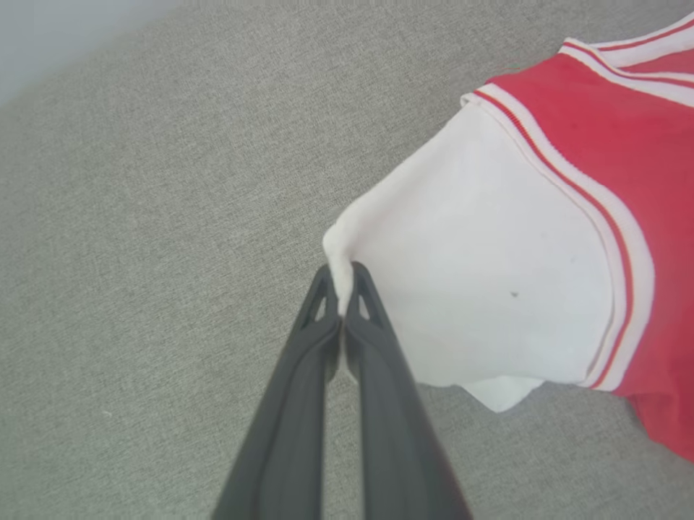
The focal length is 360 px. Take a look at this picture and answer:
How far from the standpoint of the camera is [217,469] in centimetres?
18.9

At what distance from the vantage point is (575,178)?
160mm

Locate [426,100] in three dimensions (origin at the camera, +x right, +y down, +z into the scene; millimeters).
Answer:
(48, -96, 208)

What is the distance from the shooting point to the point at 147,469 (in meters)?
0.195

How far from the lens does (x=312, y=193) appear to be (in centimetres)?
20.8

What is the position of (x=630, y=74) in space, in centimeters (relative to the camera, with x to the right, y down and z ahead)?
(15.7, -10.3, 18.2)

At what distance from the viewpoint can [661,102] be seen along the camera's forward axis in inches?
6.83

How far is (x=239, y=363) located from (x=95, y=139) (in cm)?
19.5

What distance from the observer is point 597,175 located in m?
0.161

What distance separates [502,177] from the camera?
6.18 inches

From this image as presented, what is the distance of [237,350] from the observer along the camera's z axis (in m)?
0.197

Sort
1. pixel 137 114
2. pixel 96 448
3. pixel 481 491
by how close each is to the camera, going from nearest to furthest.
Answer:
1. pixel 481 491
2. pixel 96 448
3. pixel 137 114

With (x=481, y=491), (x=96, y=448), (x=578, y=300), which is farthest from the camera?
(x=96, y=448)

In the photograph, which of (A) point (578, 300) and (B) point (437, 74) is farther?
(B) point (437, 74)

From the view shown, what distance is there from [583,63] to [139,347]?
30.4 cm

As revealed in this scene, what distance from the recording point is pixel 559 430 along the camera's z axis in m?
0.172

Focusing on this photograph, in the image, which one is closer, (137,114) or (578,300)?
(578,300)

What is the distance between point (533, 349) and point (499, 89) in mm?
129

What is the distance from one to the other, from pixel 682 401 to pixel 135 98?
0.372 m

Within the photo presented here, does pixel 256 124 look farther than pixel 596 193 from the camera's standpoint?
Yes

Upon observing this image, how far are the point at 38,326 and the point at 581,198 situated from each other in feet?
1.052

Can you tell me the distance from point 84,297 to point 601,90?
32.5cm

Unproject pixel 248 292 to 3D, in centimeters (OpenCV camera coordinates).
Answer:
(-5.6, 1.9, 20.2)
